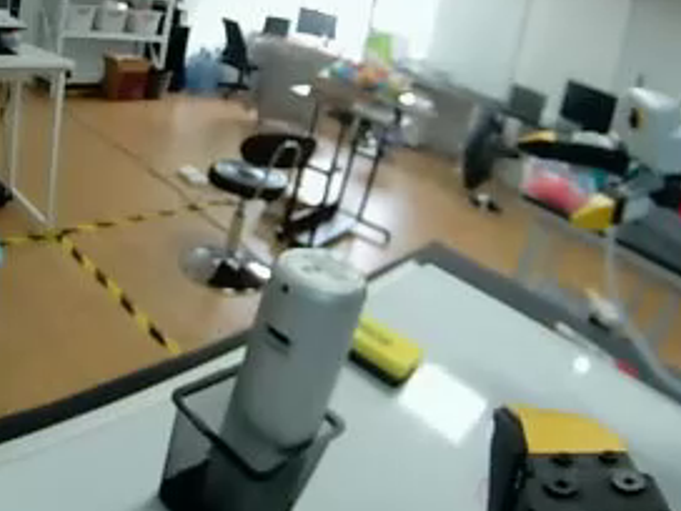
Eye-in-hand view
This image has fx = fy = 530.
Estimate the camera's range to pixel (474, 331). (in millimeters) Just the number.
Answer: 670
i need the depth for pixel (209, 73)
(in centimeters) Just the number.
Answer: 517.6
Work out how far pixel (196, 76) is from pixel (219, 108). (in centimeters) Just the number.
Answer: 66.6
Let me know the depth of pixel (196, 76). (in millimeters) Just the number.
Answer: 5070
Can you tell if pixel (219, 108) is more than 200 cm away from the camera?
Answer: yes
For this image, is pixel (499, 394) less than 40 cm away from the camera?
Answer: no
